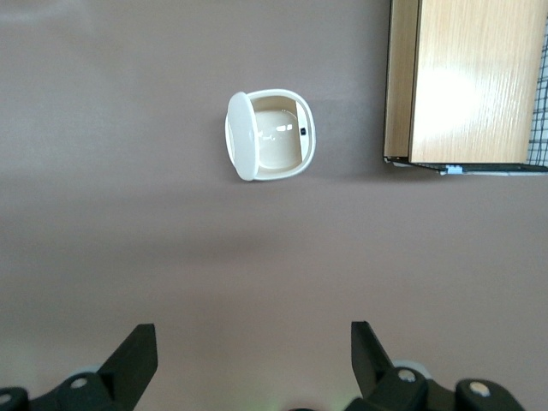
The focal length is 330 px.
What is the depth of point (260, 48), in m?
0.585
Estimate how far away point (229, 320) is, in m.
0.699
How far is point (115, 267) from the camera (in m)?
0.692
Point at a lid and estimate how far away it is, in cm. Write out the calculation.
Position in the image: (241, 135)
Endpoints: (238, 93), (246, 180)
Span in the image = √((246 - 238)² + (180 - 93)²) = 87 px
Physical span ≈ 11.6 cm
Depth = focal length × physical span / span in the image = 330 × 11.6 / 87 = 44.0 cm
